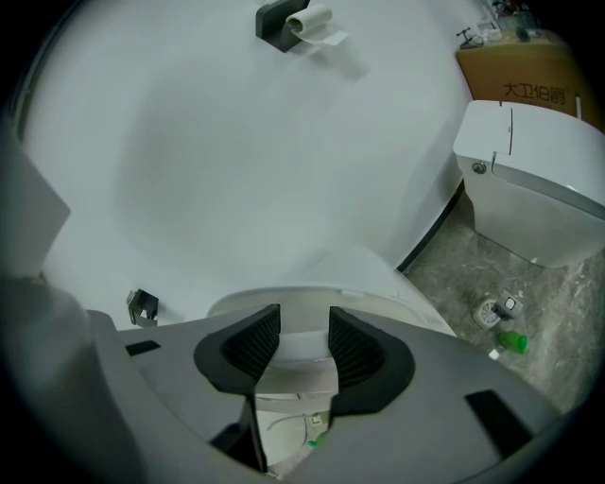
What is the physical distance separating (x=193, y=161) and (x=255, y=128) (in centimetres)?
17.3

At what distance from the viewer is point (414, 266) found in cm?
66.5

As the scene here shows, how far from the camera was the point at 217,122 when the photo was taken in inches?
9.77

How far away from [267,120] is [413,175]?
1.729 feet

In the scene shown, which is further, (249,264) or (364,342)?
(249,264)

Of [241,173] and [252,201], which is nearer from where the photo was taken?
[241,173]

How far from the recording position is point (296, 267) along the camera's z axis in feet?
1.648

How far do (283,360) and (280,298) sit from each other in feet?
0.213

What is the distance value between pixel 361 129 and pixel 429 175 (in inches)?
15.20

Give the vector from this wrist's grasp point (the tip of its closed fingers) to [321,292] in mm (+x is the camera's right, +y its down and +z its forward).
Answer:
(28, 7, 44)

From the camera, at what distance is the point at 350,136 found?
33.2cm

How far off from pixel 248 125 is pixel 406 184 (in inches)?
21.44

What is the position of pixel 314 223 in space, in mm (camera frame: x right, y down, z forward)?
(35, -45, 437)

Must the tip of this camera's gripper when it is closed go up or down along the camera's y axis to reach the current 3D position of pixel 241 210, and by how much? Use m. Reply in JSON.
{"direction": "up", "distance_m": 0.129}

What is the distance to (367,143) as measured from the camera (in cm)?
34.9

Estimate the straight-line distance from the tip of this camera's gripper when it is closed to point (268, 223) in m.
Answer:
0.323

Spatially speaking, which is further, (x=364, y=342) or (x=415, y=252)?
(x=415, y=252)

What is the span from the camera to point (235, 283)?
1.560 feet

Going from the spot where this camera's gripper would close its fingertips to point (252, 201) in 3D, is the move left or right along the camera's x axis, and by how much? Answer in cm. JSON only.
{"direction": "left", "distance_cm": 12.7}

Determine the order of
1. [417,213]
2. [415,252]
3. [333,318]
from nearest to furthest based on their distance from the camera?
[333,318] → [417,213] → [415,252]

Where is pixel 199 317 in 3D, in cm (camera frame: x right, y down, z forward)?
(-47.6, 36.5, 52.5)

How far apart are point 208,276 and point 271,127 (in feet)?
1.631

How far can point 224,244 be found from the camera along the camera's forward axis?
0.398m

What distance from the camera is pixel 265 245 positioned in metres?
0.432

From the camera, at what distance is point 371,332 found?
0.065m

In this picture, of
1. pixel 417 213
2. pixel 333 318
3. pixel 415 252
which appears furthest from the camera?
pixel 415 252

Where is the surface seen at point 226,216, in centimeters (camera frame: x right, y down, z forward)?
(-21.1, -5.9, 36.3)
